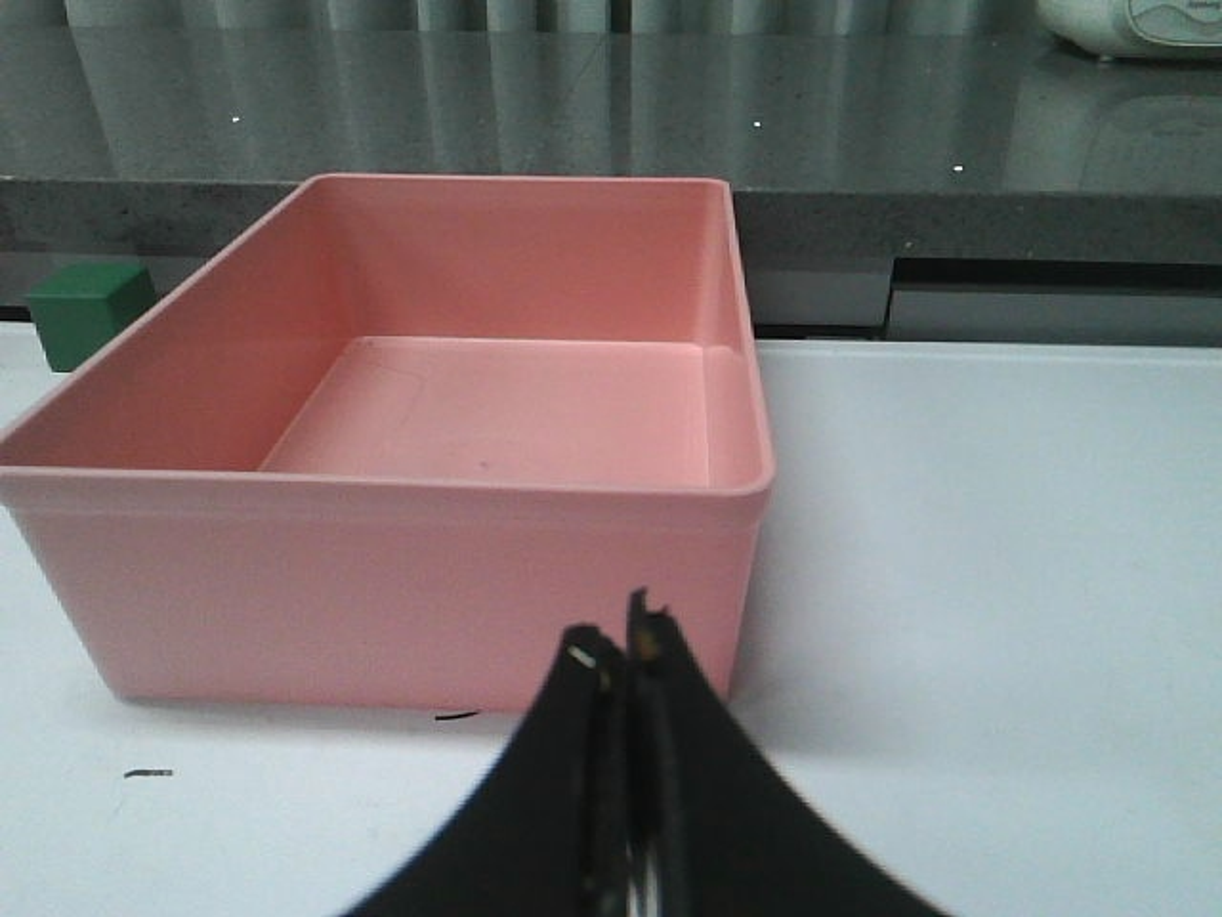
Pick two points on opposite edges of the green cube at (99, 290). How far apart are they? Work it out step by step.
True span ≈ 6.6 cm
Edges: (41, 338), (133, 264)
Span in the image = √((133 - 41)² + (338 - 264)²) = 118 px
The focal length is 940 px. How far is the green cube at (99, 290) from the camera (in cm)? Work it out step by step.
Depth = focal length × true span / span in the image = 940 × 6.6 / 118 = 52.6 cm
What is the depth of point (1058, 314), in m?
0.59
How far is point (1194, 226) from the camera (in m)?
0.54
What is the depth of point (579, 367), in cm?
55.2
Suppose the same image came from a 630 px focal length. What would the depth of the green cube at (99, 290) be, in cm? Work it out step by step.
Depth = focal length × true span / span in the image = 630 × 6.6 / 118 = 35.2 cm
